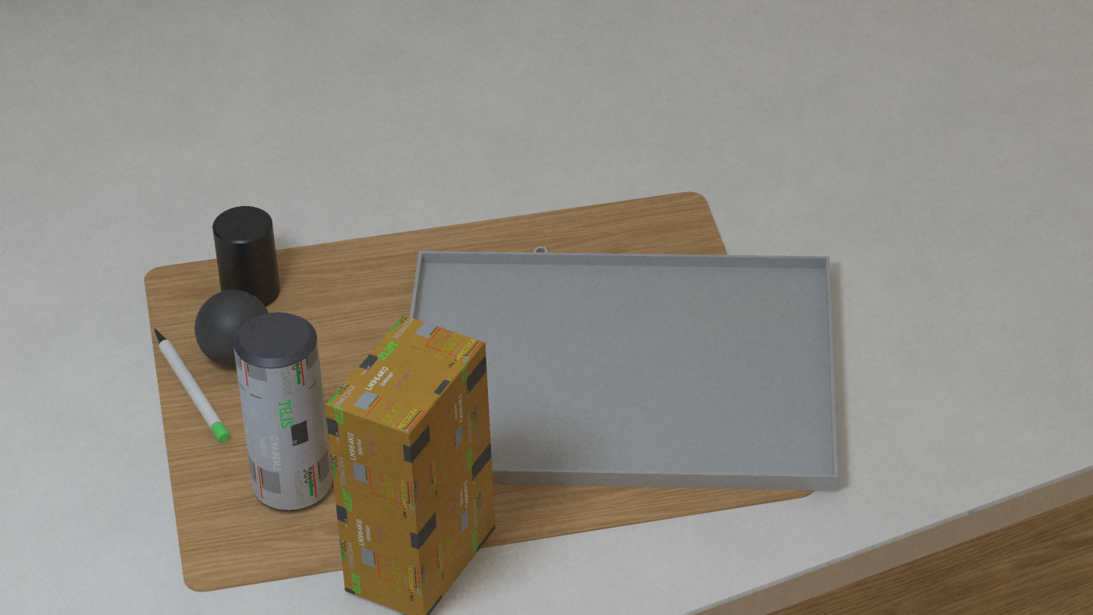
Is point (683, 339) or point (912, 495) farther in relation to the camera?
point (683, 339)

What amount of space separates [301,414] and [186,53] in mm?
555

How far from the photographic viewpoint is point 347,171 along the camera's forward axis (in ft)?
6.901

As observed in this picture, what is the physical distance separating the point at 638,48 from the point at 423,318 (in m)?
0.371

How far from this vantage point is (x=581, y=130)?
2.135 meters

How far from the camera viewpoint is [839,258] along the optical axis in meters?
2.008

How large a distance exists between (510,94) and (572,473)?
450 mm

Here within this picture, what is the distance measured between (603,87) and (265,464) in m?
0.527

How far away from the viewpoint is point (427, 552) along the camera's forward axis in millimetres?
1712

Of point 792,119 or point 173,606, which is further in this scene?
point 792,119

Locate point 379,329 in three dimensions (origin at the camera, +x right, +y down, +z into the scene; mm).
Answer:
(-118, 16, 1958)

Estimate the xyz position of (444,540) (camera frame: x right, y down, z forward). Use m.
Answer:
(-0.064, 0.146, 1.731)

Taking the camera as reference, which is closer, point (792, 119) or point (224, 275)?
point (224, 275)

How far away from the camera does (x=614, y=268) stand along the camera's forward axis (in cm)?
199.8

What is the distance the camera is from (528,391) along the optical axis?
6.233 ft

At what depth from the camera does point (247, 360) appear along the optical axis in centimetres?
173.8

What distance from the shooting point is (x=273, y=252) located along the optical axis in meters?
1.962

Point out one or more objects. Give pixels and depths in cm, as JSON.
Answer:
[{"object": "ball", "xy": [225, 323], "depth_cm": 189.6}, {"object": "box", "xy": [412, 465], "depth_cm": 165.4}]
